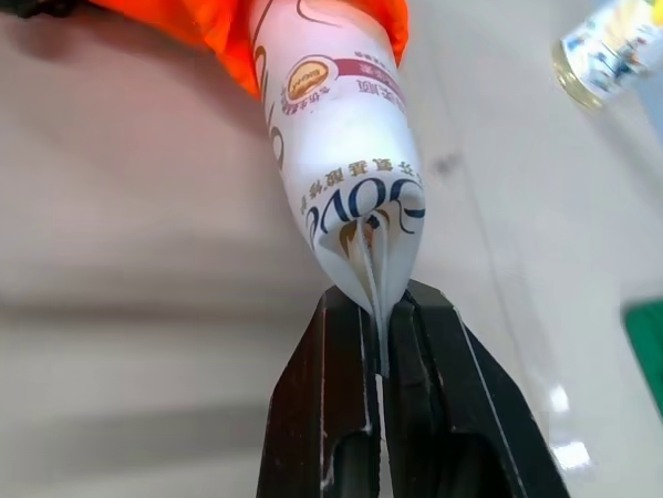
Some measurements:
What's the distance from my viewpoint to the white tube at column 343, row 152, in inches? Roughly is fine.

3 in

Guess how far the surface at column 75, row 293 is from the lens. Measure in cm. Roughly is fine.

12 cm

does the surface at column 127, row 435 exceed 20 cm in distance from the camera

No

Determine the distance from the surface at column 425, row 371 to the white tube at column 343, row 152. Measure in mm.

40 mm

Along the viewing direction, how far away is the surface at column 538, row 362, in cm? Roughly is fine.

22 cm

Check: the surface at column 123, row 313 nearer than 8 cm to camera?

No

